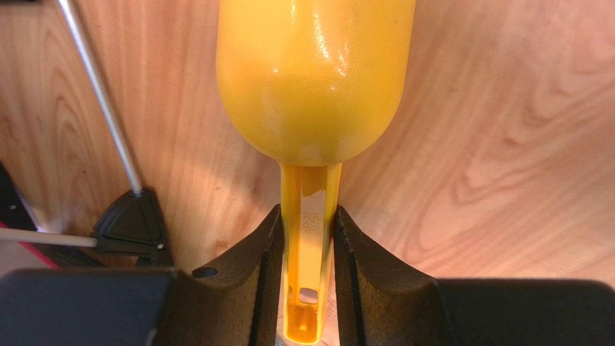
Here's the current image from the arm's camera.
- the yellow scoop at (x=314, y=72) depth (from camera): 0.084 meters
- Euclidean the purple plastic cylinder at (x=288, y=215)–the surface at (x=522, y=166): No purple plastic cylinder visible
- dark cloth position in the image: No dark cloth in this image
